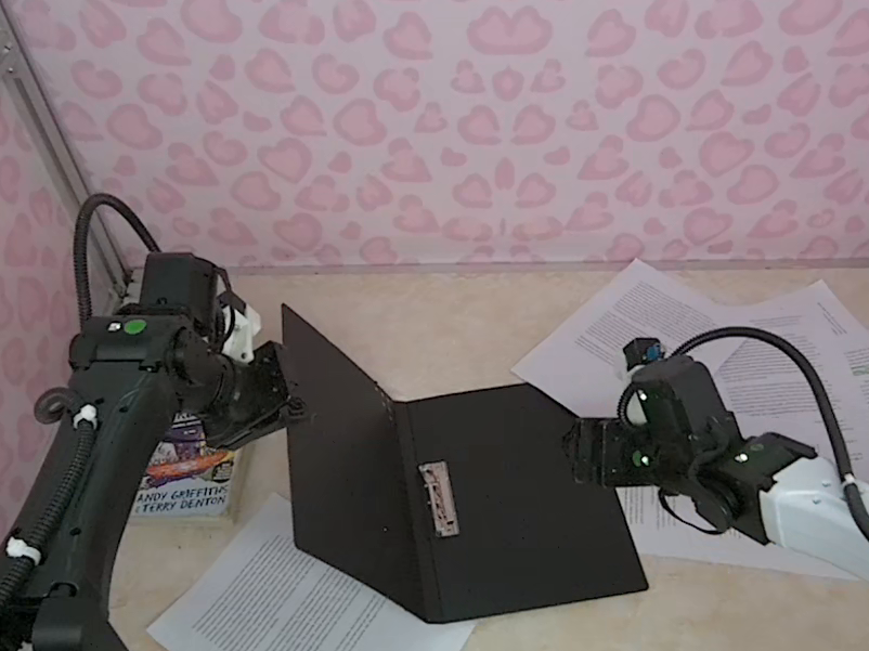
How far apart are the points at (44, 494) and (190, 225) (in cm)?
78.3
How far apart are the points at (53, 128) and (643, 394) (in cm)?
82.9
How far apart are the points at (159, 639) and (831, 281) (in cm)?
103.1
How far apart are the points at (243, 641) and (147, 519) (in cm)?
19.2
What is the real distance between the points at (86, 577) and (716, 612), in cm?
68.3
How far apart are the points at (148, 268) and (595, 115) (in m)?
0.645
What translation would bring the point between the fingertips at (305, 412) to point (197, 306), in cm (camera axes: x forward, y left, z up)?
-15.4, 6.0, 10.3
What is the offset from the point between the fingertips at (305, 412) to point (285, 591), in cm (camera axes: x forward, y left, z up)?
7.8, 3.7, -21.0
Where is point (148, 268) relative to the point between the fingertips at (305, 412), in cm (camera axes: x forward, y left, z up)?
-17.1, 9.4, 13.3
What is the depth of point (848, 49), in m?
1.001
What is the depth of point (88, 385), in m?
0.551
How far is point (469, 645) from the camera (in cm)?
87.2
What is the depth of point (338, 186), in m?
1.158
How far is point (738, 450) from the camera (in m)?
0.664
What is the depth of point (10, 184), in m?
1.008
